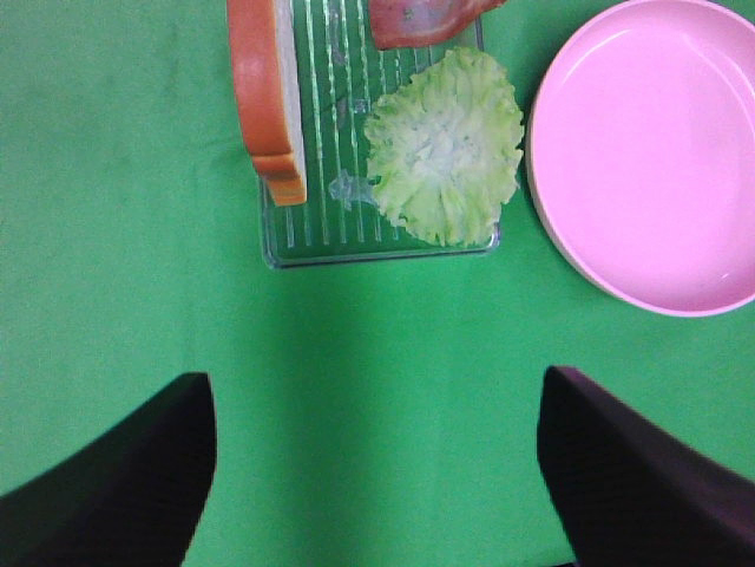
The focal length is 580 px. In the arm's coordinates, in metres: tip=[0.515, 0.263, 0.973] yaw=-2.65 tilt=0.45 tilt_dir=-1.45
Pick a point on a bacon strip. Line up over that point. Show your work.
Bacon strip: pixel (399, 23)
Where the gripper would land: (298, 329)
Offset right in the picture: about 0.061 m
Offset up in the picture: about 0.197 m
Picture right, in the arm's axes = (cos(yaw), sin(yaw)) = (cos(-2.65), sin(-2.65)) = (-0.882, -0.472)
Picture up, in the arm's axes = (-sin(yaw), cos(yaw)) = (0.472, -0.882)
Move = offset right * picture right + offset up * picture up = 0.061 * (-0.882, -0.472) + 0.197 * (0.472, -0.882) = (0.039, -0.203) m
New position = tip + move = (0.515, 0.263) + (0.039, -0.203) = (0.554, 0.060) m
Length of the move = sqrt(0.039^2 + (-0.203)^2) = 0.207 m
Lined up already (within 0.02 m)? 0.207 >= 0.02, so no
